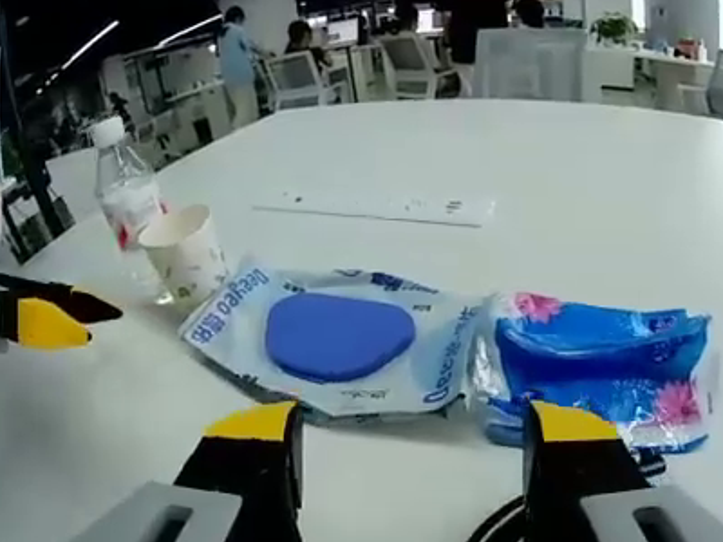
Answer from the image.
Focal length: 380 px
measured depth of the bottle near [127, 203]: 27.0 cm
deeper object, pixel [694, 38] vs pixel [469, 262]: pixel [694, 38]
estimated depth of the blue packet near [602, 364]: 17.0 cm
